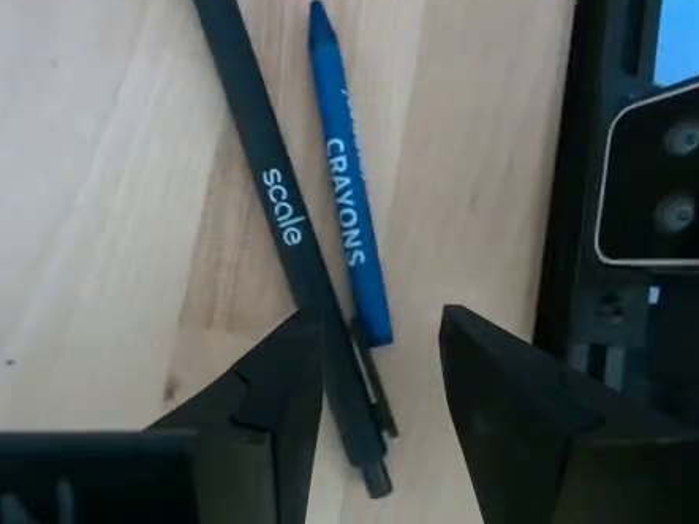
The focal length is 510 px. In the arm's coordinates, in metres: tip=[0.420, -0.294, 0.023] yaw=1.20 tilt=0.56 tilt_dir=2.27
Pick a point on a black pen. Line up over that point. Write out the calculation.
Black pen: at (280, 225)
Where the gripper would land: (356, 331)
Gap right in the image ≈ -0.019 m
Gap up in the image ≈ 0.025 m
Image right, in the arm's axes = (cos(yaw), sin(yaw)) = (cos(1.20), sin(1.20)) = (0.362, 0.932)
Image up, in the arm's axes = (-sin(yaw), cos(yaw)) = (-0.932, 0.362)
Move = gap right × image right + gap up × image up = -0.019 × (0.362, 0.932) + 0.025 × (-0.932, 0.362) = (-0.030, -0.009) m
Goal = tip + move = (0.420, -0.294) + (-0.030, -0.009) = (0.390, -0.303) m
Length of the move = √((-0.030)² + (-0.009)²) = 0.031 m
Already lined up (within 0.02 m)? 0.031 ≥ 0.02, so no
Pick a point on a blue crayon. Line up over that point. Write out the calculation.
Blue crayon: at (351, 214)
Where the gripper would land: (356, 331)
Gap right in the image ≈ -0.001 m
Gap up in the image ≈ 0.028 m
Image right, in the arm's axes = (cos(yaw), sin(yaw)) = (cos(1.20), sin(1.20)) = (0.362, 0.932)
Image up, in the arm's axes = (-sin(yaw), cos(yaw)) = (-0.932, 0.362)
Move = gap right × image right + gap up × image up = -0.001 × (0.362, 0.932) + 0.028 × (-0.932, 0.362) = (-0.026, 0.009) m
Goal = tip + move = (0.420, -0.294) + (-0.026, 0.009) = (0.394, -0.285) m
Length of the move = √((-0.026)² + 0.009²) = 0.028 m
Already lined up (within 0.02 m)? 0.028 ≥ 0.02, so no
